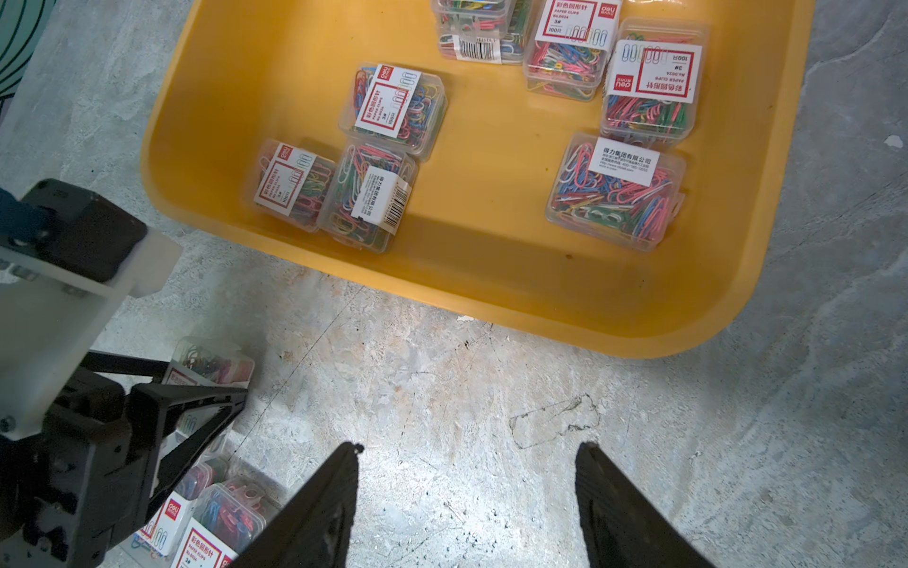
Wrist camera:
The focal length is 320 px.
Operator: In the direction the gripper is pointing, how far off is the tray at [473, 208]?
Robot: About 16.6cm
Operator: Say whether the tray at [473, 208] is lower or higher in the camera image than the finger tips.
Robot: Higher
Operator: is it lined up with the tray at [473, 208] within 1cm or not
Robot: No
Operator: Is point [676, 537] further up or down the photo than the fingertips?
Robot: Down
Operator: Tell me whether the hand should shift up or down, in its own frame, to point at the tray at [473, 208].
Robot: Up
